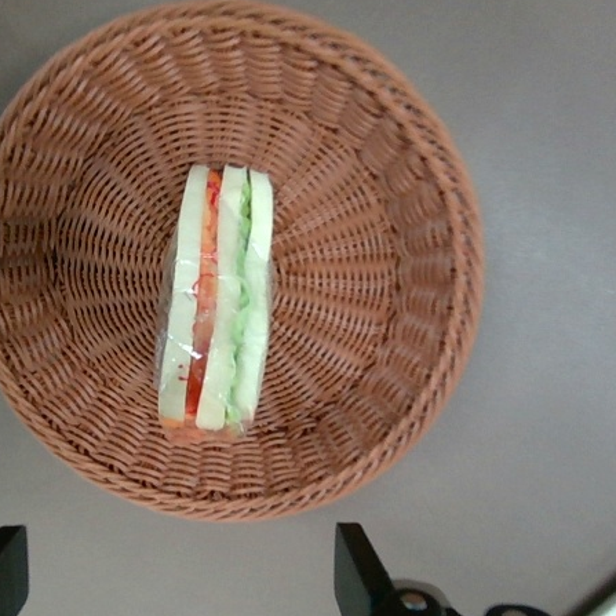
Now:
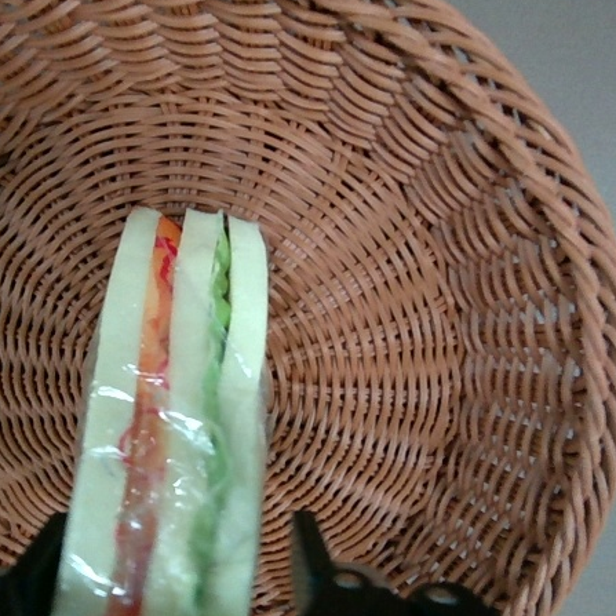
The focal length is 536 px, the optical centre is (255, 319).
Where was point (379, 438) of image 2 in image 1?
[344, 312]
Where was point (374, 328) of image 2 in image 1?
[339, 240]
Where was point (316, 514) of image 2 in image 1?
[305, 364]
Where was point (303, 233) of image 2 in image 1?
[295, 181]
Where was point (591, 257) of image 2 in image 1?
[454, 189]
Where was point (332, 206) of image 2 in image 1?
[313, 163]
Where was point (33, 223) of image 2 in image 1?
[127, 177]
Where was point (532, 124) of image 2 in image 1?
[420, 115]
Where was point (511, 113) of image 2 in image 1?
[410, 108]
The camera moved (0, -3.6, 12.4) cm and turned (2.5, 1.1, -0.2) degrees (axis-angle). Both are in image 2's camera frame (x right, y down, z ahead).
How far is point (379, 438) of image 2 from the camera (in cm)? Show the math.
Match in image 1: (344, 312)
Lens distortion: small
Corrected for the turn = (344, 312) rotated by (-2.5, -1.1, 0.2) degrees = (333, 336)
Disparity in y = 336 − 438 = -102 px
Pixels from centre = 336 − 319 = 17 px
Depth = (focal length × move down − pixels from centre × move ahead) / disparity = (536 × (-3.6) − 17 × 12.4) / (-102) = (-1929.6 − 210.8) / (-102) = -2140.4 / (-102) = 21.0 cm
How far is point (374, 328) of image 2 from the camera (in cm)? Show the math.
Match in image 1: (339, 240)
Lens distortion: small
Corrected for the turn = (339, 240) rotated by (-2.5, -1.1, 0.2) degrees = (328, 264)
Disparity in y = 264 − 328 = -64 px
Pixels from centre = 264 − 319 = -55 px
Depth = (focal length × move down − pixels from centre × move ahead) / disparity = (536 × (-3.6) − (-55) × 12.4) / (-64) = (-1929.6 − (-682)) / (-64) = -1247.6 / (-64) = 19.5 cm
